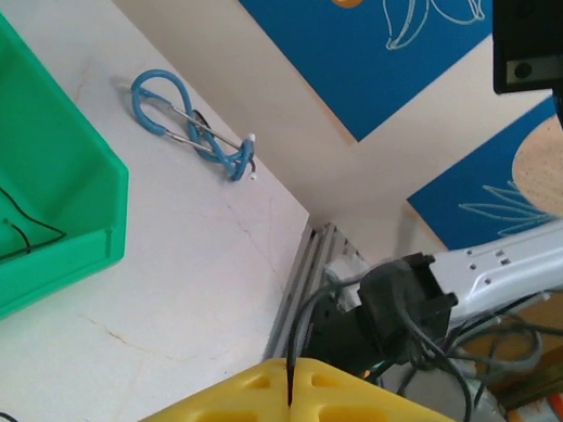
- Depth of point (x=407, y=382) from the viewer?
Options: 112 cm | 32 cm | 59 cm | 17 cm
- 59 cm
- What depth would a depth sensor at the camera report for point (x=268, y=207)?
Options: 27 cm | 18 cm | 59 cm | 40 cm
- 59 cm
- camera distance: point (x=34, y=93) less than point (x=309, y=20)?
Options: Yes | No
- Yes
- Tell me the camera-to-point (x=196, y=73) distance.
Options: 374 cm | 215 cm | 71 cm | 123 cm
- 71 cm
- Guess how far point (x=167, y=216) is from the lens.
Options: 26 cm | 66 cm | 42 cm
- 42 cm
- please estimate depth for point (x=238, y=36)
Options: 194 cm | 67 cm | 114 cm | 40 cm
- 67 cm
